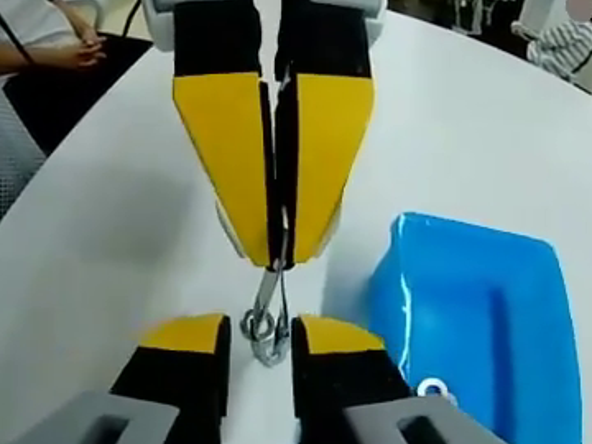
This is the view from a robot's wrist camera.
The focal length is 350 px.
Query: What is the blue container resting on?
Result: The blue container is on the white table.
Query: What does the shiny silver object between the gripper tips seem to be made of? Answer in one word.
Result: Metal
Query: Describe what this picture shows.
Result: Yellow and black gripper fingers are around a shiny silver object above a white table, with a blue container to the right and people partly visible in the background.
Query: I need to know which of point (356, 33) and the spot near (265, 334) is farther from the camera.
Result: The spot near (265, 334)
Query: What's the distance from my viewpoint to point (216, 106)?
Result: 74 millimetres
